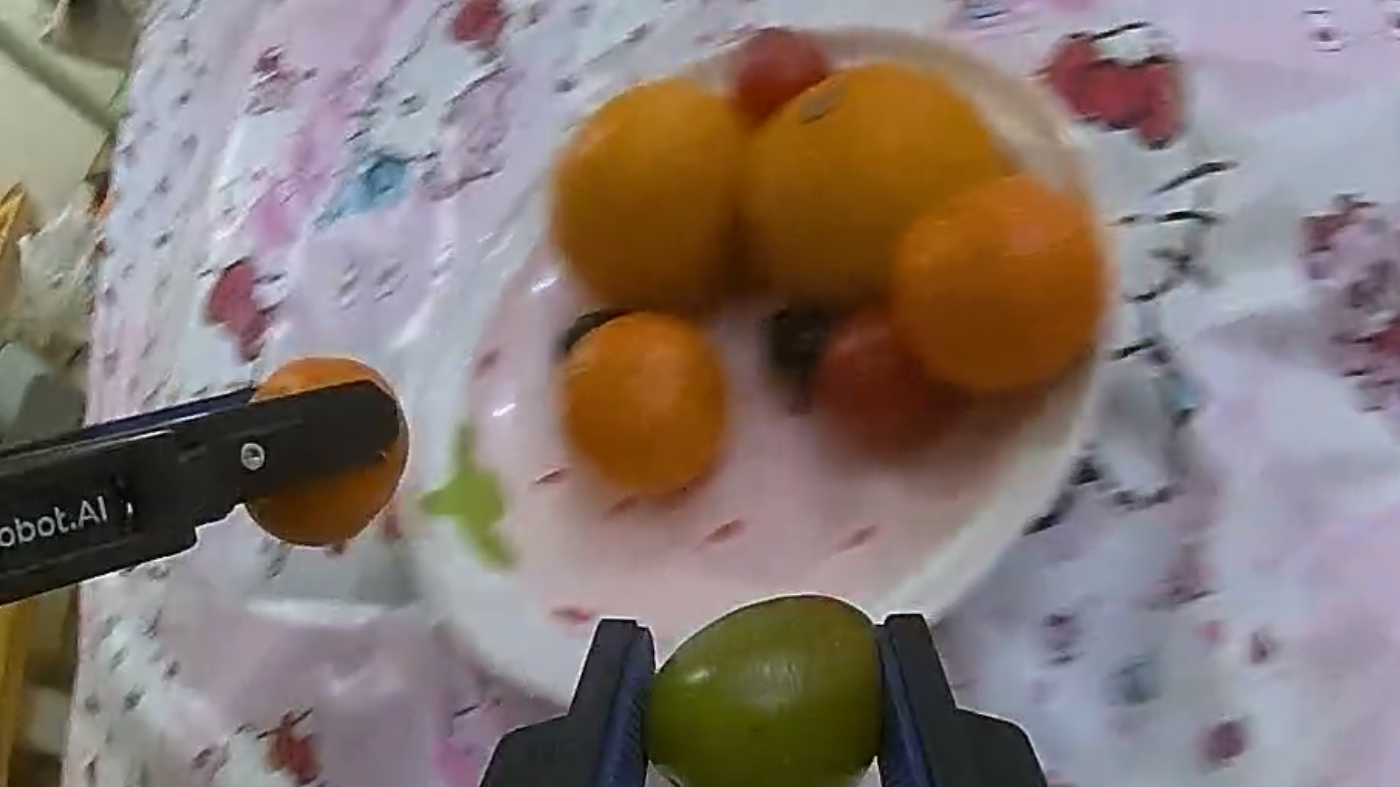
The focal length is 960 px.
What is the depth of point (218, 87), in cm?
45.1
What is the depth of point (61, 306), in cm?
159.1
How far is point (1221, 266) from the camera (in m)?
0.186
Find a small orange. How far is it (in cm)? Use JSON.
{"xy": [1001, 280], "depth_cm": 16.9}
